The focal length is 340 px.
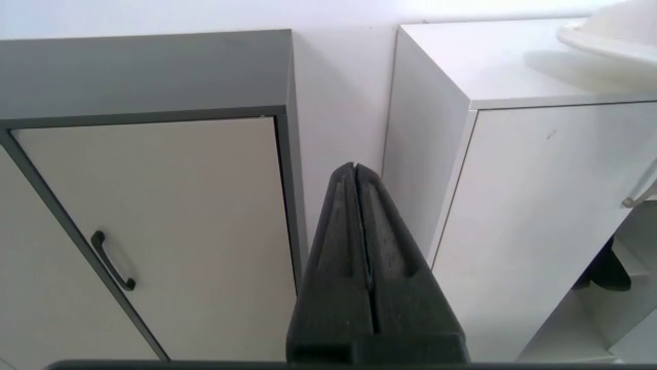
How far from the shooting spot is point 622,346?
0.514 m

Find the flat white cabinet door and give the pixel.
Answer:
(534,215)

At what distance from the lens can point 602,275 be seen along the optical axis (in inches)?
18.56

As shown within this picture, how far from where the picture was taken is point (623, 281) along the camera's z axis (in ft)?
1.520

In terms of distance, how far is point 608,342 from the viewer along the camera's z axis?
21.26 inches

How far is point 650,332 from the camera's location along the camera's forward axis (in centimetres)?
47.4

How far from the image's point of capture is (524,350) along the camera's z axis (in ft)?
1.860

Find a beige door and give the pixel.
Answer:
(154, 226)

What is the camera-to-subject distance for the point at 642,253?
0.482 metres

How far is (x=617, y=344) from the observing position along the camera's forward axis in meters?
0.523
